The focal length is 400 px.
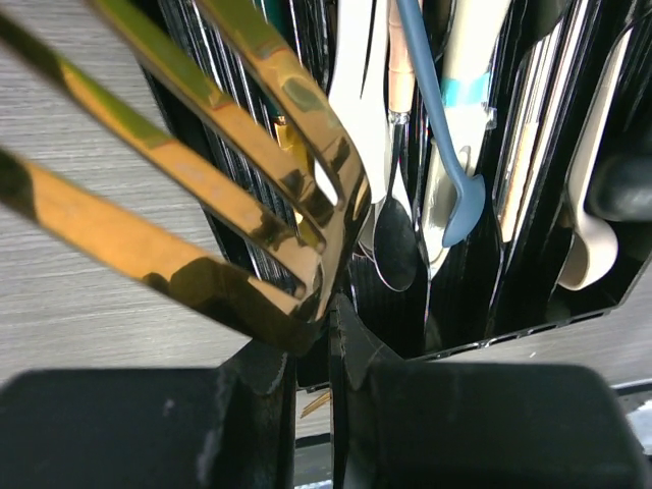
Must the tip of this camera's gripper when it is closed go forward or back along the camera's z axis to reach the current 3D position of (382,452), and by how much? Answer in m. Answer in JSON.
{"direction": "back", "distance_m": 0.115}

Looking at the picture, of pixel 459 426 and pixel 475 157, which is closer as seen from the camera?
pixel 459 426

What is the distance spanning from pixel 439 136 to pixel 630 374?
500 millimetres

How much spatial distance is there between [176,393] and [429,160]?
184mm

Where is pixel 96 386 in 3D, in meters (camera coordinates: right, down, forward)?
(-0.019, 0.012, 0.033)

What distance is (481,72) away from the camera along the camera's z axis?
0.16 meters

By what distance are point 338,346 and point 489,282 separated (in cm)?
20.9

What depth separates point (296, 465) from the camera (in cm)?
7.2

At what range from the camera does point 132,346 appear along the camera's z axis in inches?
10.25

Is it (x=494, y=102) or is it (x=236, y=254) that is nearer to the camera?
(x=494, y=102)

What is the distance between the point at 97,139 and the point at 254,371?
14.1 centimetres

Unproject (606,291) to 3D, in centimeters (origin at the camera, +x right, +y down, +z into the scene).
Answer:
(17.8, 2.9, 25.1)

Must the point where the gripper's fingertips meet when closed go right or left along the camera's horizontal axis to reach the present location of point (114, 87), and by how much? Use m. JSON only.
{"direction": "left", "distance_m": 0.080}

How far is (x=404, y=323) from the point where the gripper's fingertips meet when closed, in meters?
0.13

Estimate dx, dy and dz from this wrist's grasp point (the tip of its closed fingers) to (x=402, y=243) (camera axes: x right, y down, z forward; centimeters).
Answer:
(4.2, -2.0, 5.6)

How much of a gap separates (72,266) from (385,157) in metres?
0.17

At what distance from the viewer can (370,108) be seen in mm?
154

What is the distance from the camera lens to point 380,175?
0.18 m

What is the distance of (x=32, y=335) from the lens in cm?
23.5

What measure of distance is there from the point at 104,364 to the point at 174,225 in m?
0.13

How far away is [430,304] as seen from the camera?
270mm

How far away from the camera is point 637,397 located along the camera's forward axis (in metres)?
0.53

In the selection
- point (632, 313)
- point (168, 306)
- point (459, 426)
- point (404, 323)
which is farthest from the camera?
point (632, 313)

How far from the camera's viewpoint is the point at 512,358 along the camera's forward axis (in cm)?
38.7

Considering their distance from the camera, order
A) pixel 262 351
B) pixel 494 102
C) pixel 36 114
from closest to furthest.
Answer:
pixel 262 351
pixel 36 114
pixel 494 102

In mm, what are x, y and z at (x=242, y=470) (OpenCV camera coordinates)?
(-9, 23, 42)

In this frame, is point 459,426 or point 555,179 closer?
point 459,426
